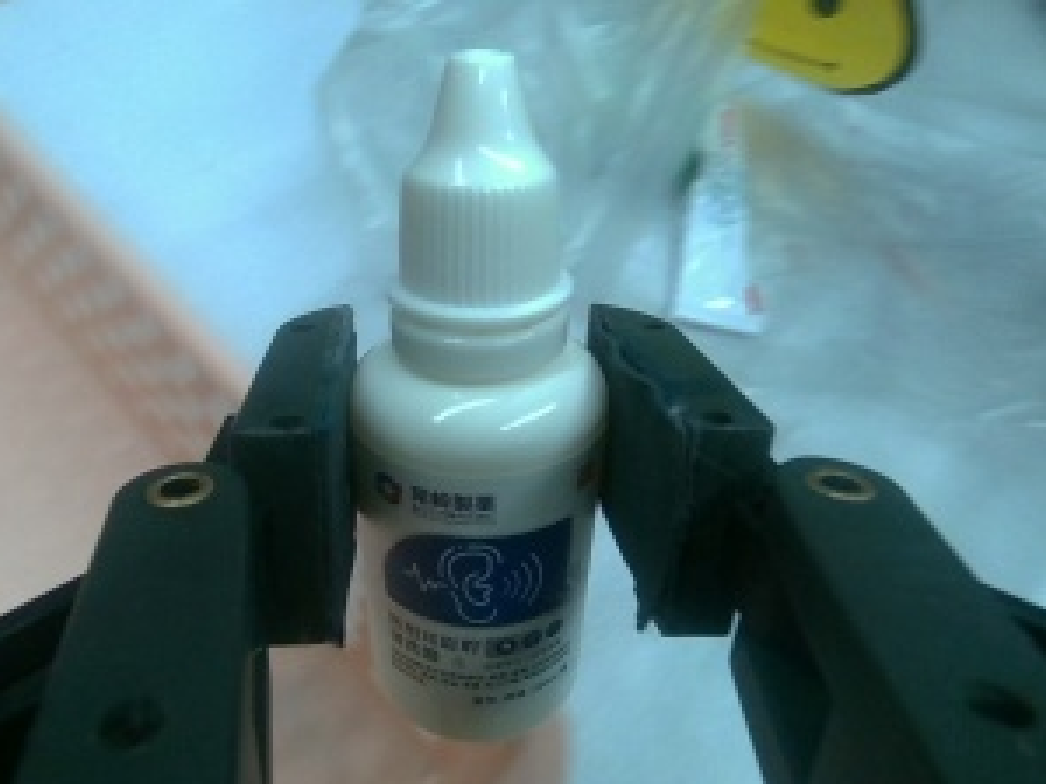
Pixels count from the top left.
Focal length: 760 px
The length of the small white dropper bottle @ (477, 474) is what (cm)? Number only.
9.0
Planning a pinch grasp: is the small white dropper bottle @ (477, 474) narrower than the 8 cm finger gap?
yep
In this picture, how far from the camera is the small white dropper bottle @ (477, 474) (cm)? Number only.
9.3
